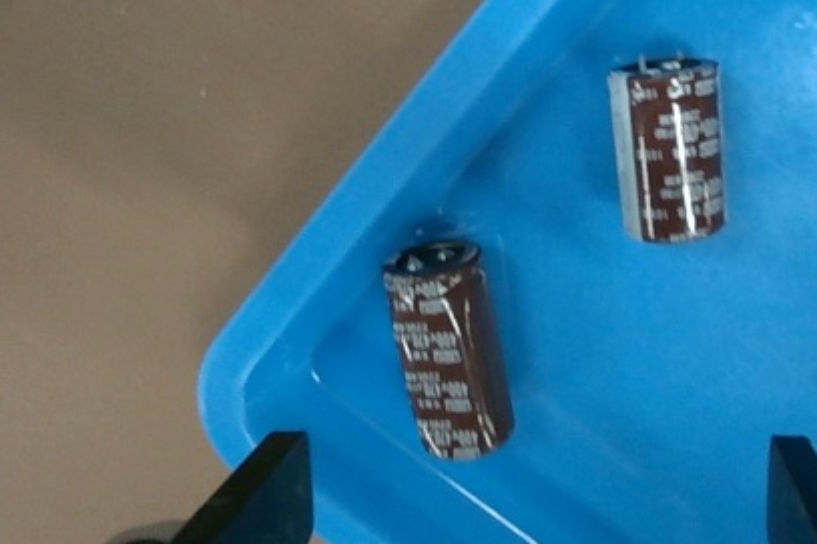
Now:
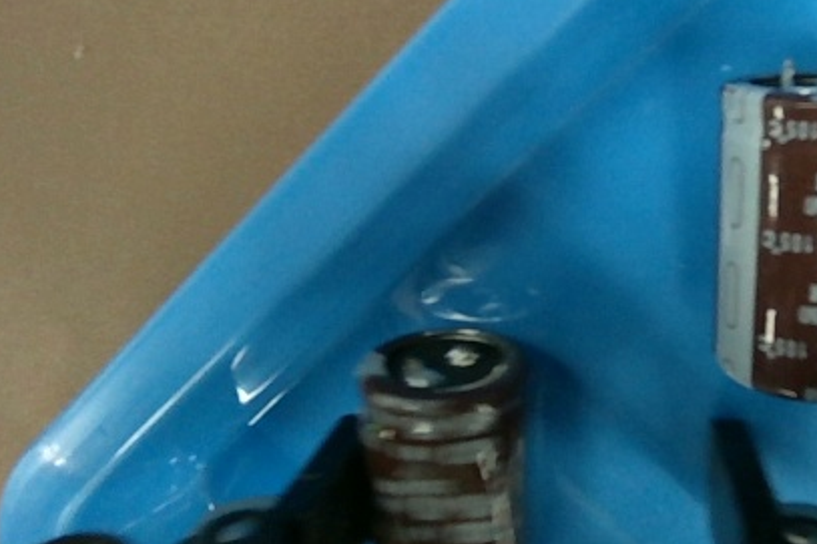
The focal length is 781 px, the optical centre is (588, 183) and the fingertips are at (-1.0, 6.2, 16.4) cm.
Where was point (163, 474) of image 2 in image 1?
[289, 357]
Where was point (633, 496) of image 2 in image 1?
[576, 323]
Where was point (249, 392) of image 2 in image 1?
[338, 296]
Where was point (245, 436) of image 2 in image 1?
[335, 327]
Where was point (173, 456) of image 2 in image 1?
[295, 343]
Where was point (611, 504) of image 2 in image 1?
[564, 331]
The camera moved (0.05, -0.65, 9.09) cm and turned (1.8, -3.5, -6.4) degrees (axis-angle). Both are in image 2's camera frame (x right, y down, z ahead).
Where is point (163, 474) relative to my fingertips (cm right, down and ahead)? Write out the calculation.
In image 1: (289, 357)
Lens distortion: small
Without the rotation = (289, 357) rotated by (-1.8, 3.5, 6.4) degrees = (322, 347)
Shift in x = 322 - 163 = 159 px
Pixels from centre = 322 - 588 = -266 px
Depth = (focal length × move right - pixels from centre × move ahead) / shift = (781 × 0.05 - (-266) × 9.09) / 159 = (39.05 - (-2417.94)) / 159 = 2456.99 / 159 = 15.5 cm
Right of the camera = (x - centre x) × depth / focal length = (163 - 588) × 15.5 / 781 = -8.4 cm
Down from the camera = (y - centre y) × depth / focal length = (474 - 183) × 15.5 / 781 = 5.8 cm
From the fingertips = (right, down, depth) - fingertips = (-8.4, 5.8, 15.5) - (-1.0, 6.2, 16.4) = (-7.4, -0.4, -0.9) cm
If I closed now, would that point be between the fingertips? no
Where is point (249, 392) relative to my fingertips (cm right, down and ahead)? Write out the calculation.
In image 1: (338, 296)
Lens distortion: small
Without the rotation = (338, 296) rotated by (-1.8, 3.5, 6.4) degrees = (376, 293)
Shift in x = 376 - 249 = 127 px
Pixels from centre = 376 - 588 = -212 px
Depth = (focal length × move right - pixels from centre × move ahead) / shift = (781 × 0.05 - (-212) × 9.09) / 127 = (39.05 - (-1927.08)) / 127 = 1966.13 / 127 = 15.5 cm
Right of the camera = (x - centre x) × depth / focal length = (249 - 588) × 15.5 / 781 = -6.7 cm
Down from the camera = (y - centre y) × depth / focal length = (392 - 183) × 15.5 / 781 = 4.1 cm
From the fingertips = (right, down, depth) - fingertips = (-6.7, 4.1, 15.5) - (-1.0, 6.2, 16.4) = (-5.7, -2.1, -0.9) cm
If I closed now, would that point be between the fingertips? no
